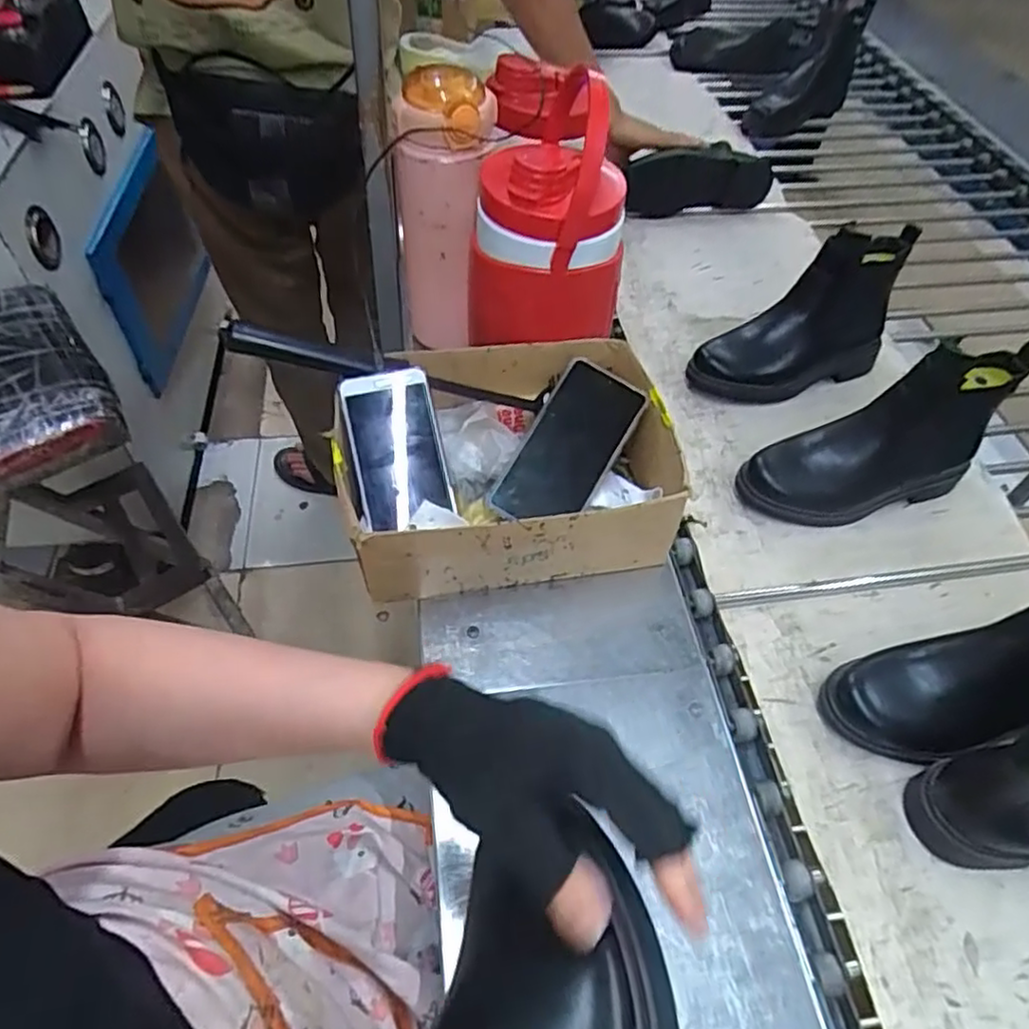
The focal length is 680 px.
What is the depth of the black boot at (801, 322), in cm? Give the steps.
Edge pixels: (714, 398), (919, 226)
Actual size: about 30.0 cm
Size in the image = sqrt((919 - 714)^2 + (398 - 226)^2) = 268 px
Depth = focal length * actual size / size in the image = 680 * 30.0 / 268 = 76.1 cm
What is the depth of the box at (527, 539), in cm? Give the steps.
Edge pixels: (334, 470), (686, 470)
Actual size: about 31.9 cm
Size in the image = 686 - 334 = 352 px
Depth = focal length * actual size / size in the image = 680 * 31.9 / 352 = 61.6 cm
